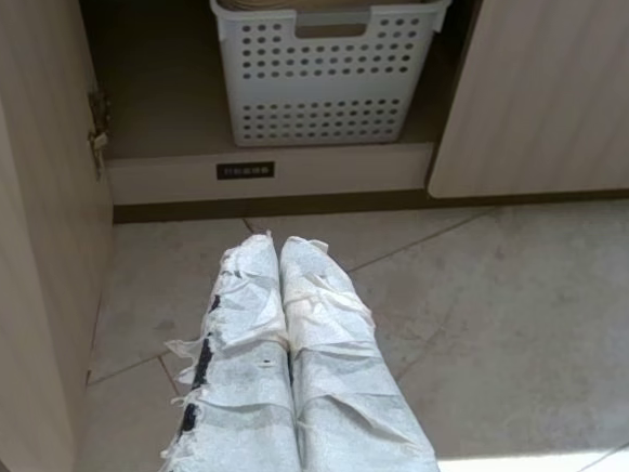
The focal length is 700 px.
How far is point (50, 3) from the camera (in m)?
0.638
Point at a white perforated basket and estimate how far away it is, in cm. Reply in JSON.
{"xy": [320, 89], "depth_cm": 83.9}
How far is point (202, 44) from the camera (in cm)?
102.5
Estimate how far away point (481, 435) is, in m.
0.768
